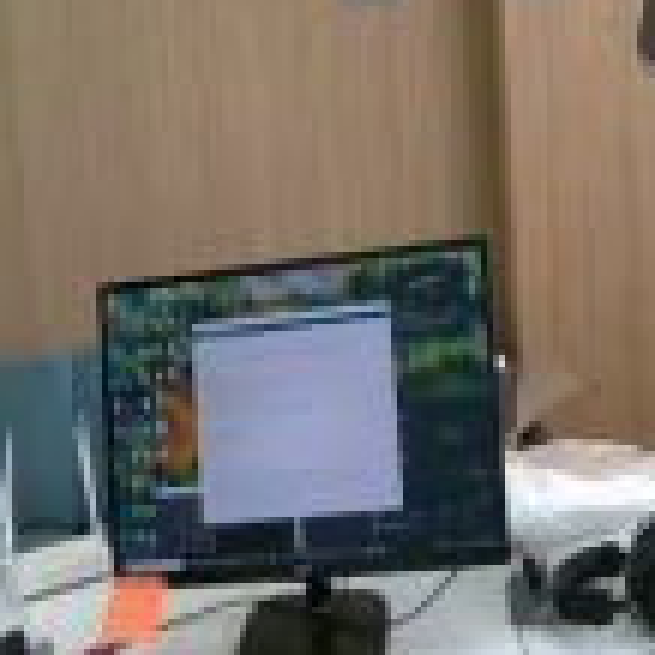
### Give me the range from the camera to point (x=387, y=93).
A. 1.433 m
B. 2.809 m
B.

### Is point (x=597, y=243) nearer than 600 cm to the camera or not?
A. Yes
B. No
A.

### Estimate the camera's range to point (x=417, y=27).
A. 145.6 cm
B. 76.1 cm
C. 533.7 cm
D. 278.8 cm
D.

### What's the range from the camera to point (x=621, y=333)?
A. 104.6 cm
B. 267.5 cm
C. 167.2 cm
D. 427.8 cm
B.

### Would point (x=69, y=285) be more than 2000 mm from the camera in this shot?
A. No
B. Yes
B.

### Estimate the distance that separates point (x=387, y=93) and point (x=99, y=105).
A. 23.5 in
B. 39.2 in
B.

